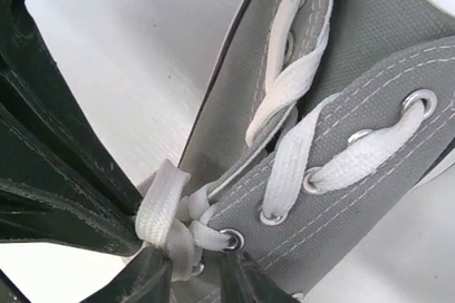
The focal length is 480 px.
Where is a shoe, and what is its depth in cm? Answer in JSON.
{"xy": [404, 32], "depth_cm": 12.3}
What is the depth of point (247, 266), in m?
0.125
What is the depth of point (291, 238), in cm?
14.8
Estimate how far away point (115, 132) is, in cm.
23.6
